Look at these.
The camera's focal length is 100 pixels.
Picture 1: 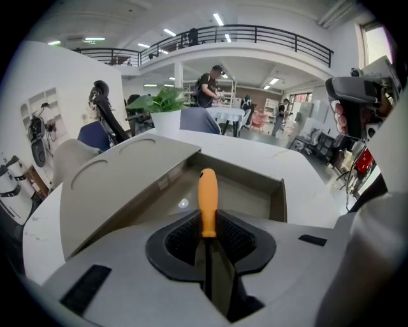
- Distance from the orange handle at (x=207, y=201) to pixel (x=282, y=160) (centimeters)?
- My estimate is 27.7 cm.
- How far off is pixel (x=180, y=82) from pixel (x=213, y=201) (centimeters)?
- It's about 401.5 cm.
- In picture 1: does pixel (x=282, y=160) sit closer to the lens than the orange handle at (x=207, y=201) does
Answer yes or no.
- no
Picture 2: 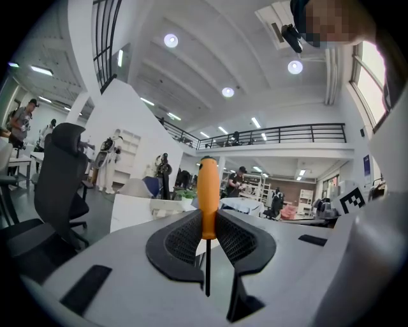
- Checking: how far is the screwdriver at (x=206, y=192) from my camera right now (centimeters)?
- Somewhere near 10.1 cm.
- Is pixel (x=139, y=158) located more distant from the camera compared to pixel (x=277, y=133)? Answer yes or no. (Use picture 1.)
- no
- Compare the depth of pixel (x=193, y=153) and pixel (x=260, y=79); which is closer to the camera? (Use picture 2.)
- The closer one is pixel (x=260, y=79).
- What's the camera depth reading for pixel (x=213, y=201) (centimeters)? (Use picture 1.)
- Roughly 10.2 cm.
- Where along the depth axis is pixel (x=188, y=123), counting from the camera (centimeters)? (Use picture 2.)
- Close to 805.6 cm.
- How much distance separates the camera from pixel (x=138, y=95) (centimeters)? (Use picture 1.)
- Estimated at 191.2 cm.
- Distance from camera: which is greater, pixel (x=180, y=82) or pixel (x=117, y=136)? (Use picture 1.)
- Pixel (x=180, y=82) is farther.
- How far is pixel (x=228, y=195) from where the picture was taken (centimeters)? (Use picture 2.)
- 243.3 cm from the camera.
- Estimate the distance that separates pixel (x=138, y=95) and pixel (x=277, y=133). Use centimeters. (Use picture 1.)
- My estimate is 476.3 cm.
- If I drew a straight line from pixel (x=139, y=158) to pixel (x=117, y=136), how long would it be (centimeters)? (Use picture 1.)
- Around 84.7 cm.
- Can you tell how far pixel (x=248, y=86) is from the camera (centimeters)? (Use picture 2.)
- Estimated at 391.4 cm.
